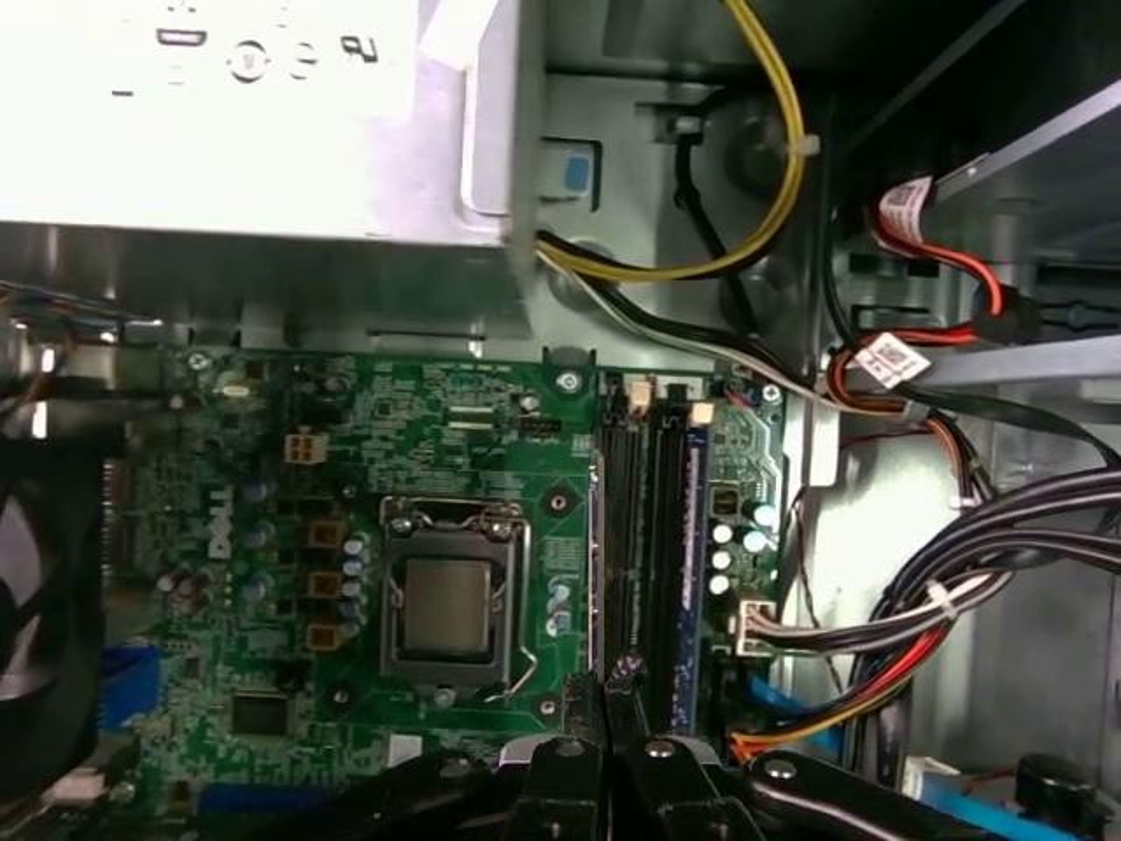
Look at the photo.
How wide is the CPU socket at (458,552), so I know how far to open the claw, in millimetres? Close to 46 mm.
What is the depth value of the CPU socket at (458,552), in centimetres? It's about 24.6 cm away.
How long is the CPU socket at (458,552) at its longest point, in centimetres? Roughly 6.6 cm at its longest.
